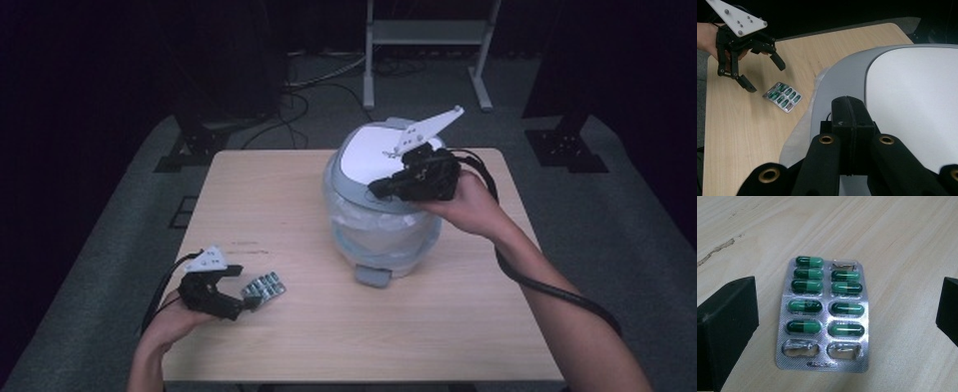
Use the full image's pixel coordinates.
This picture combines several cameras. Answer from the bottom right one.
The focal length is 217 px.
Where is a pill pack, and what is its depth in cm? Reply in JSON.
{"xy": [824, 312], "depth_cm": 14.1}
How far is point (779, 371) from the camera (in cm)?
13.0
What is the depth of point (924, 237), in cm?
19.9
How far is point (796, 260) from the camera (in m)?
0.163
